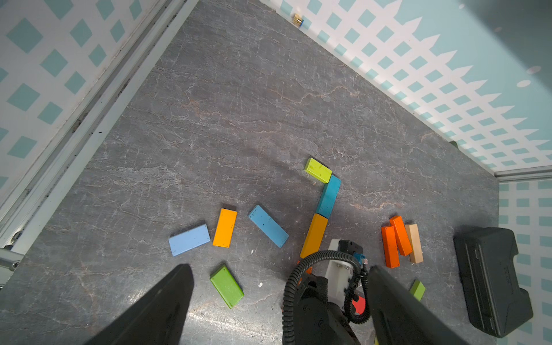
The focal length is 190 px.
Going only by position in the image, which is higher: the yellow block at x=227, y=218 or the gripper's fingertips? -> The yellow block at x=227, y=218
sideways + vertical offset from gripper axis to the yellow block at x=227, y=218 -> Left 0.092 m, down 0.145 m
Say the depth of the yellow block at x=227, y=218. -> 0.347 m
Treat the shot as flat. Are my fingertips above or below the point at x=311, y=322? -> Above
